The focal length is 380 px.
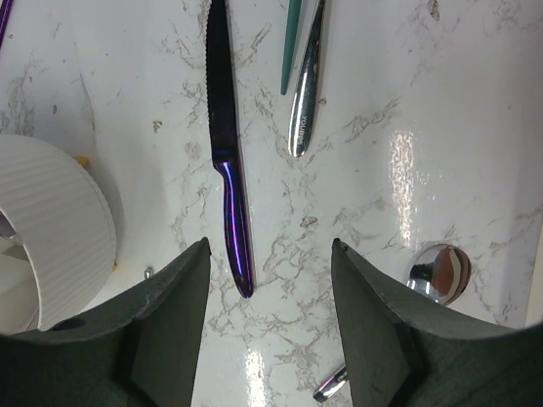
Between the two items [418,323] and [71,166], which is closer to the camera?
[418,323]

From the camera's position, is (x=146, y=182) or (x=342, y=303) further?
(x=146, y=182)

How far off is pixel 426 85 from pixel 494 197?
0.083m

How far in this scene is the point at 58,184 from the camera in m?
0.241

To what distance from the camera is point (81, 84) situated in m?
0.276

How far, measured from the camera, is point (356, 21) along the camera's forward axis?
0.224m

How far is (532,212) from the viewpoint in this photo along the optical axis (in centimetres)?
23.4

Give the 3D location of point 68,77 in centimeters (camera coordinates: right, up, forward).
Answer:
(-14.8, 9.2, 27.6)

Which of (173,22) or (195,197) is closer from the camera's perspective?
(173,22)

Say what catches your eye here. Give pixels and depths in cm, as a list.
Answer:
- blue-handled knife [228,178]: 26.8 cm

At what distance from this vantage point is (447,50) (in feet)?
0.715

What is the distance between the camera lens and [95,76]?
272mm

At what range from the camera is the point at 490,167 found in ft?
0.759

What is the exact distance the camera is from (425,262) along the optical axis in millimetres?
258

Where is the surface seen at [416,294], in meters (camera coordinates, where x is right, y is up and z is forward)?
(0.036, -0.022, 0.093)

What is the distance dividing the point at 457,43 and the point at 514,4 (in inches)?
1.30

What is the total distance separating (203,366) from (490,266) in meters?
0.239

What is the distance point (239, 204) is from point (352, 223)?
0.080 meters
